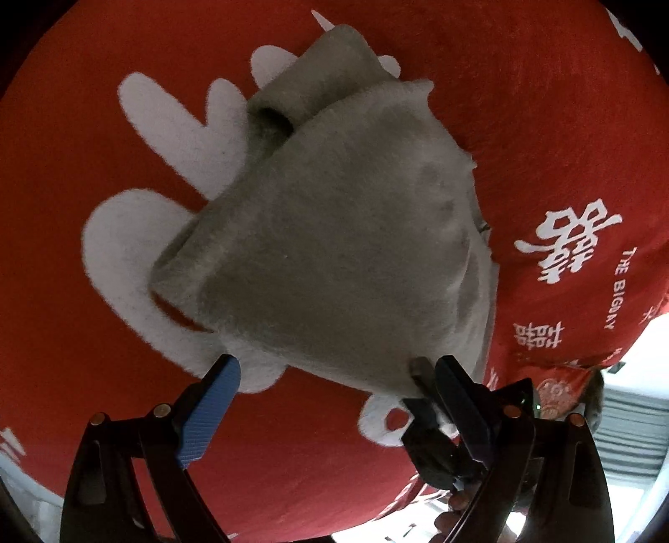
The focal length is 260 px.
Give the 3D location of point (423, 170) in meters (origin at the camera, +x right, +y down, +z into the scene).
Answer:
(0.074, -0.097, 0.195)

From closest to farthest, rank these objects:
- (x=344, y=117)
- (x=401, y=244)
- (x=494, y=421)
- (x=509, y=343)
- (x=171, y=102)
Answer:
(x=494, y=421), (x=171, y=102), (x=344, y=117), (x=401, y=244), (x=509, y=343)

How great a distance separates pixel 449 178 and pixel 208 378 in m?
0.275

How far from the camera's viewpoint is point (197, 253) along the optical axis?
0.315 feet

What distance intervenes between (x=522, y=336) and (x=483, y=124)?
0.565m

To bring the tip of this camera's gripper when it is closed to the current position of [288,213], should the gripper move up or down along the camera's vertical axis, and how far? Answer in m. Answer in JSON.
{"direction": "up", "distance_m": 0.070}

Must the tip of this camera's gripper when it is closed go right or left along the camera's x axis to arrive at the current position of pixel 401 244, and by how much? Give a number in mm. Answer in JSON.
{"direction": "right", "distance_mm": 47}

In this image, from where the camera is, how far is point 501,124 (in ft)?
0.671

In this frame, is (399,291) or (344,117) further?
(399,291)

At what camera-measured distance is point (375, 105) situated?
0.152 metres

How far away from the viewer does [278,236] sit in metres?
0.122

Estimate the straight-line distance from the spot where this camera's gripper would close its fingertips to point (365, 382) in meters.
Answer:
0.037

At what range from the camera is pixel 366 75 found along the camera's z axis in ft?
0.504

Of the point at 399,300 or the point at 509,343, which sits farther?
the point at 509,343

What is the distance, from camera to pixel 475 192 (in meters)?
0.295

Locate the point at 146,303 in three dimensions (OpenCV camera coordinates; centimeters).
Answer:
(-7.9, 0.8, 8.6)

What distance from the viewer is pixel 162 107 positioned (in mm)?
81

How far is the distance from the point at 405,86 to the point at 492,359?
0.564 m

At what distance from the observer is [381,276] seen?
168 mm

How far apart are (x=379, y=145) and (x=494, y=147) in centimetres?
18.9

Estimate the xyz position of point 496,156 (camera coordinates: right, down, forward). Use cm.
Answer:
(19.6, -15.5, 24.1)

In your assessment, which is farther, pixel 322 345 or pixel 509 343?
pixel 509 343

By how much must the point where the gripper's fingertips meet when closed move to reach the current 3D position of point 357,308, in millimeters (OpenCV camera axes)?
(13, -20, 24)

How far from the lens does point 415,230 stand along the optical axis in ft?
0.622

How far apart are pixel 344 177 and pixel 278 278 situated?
7.1cm

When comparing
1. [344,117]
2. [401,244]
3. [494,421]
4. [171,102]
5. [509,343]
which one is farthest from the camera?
[509,343]

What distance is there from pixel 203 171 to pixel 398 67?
23.6cm
